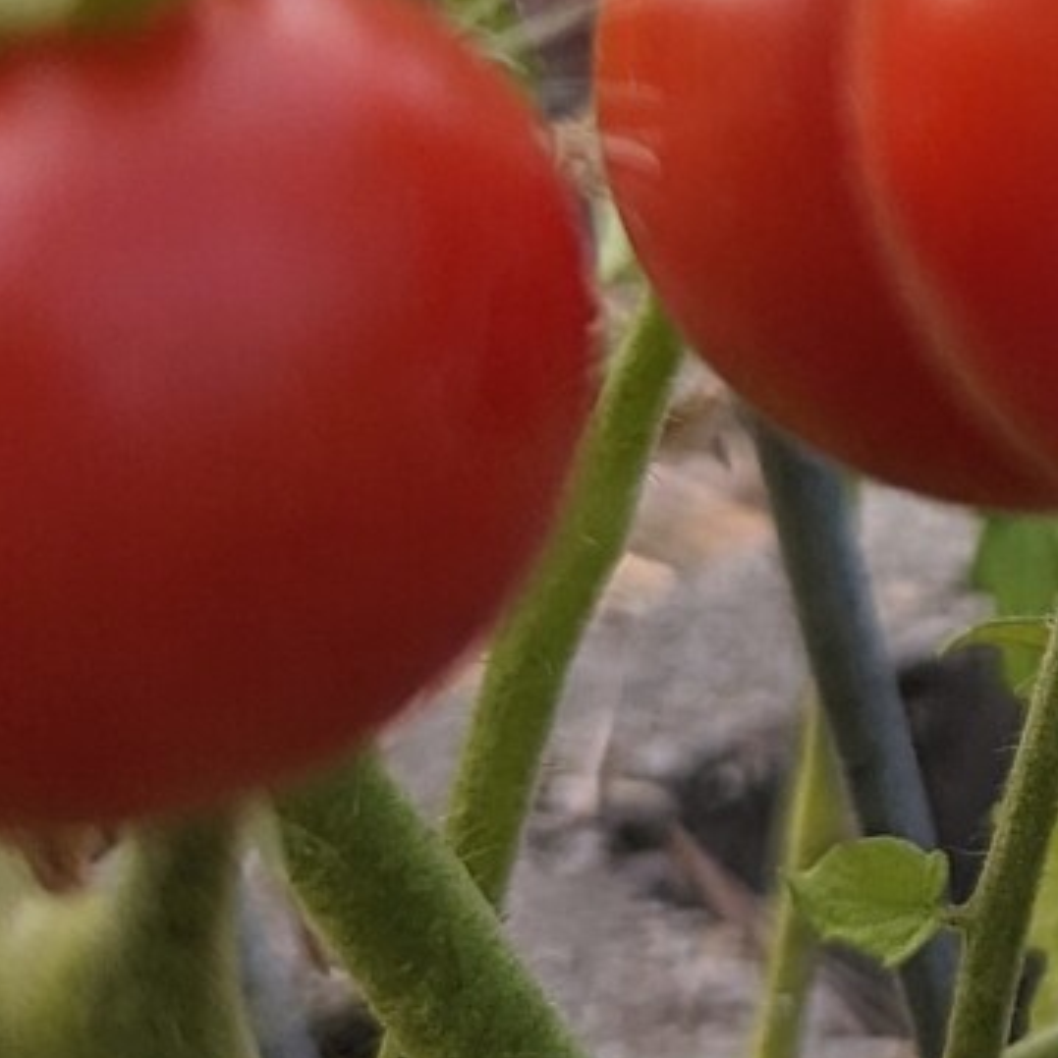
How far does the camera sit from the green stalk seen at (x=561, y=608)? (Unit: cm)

20 cm

